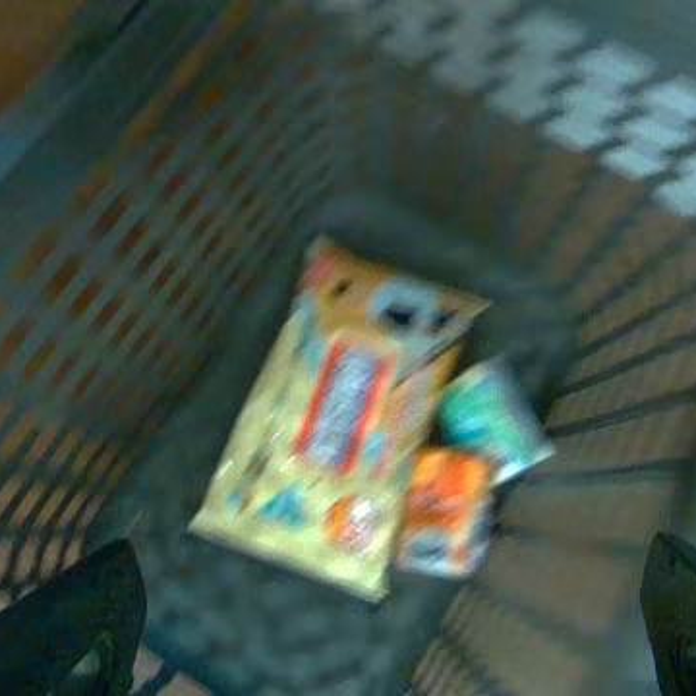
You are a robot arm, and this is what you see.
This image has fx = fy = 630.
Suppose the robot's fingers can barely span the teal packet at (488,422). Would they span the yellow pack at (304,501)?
No.
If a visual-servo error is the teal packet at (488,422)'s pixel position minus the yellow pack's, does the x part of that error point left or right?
Right.
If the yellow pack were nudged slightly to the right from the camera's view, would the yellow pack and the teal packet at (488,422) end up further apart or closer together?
Closer together.
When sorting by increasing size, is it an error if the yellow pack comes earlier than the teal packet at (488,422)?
Yes.
